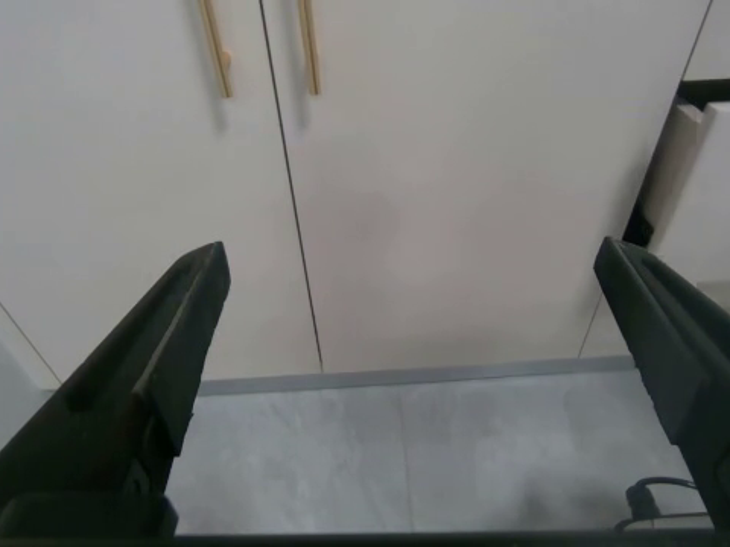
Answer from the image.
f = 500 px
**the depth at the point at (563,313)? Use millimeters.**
874 mm

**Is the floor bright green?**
No, it's grey.

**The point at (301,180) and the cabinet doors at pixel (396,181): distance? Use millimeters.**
126 mm

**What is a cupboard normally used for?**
It is used for storing things out of the way.

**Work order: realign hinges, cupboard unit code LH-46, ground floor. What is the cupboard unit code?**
The cupboard unit code is LH-46.

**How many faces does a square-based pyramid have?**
Five faces

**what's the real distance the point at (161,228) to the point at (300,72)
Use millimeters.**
299 mm

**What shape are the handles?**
Long, straight and thin

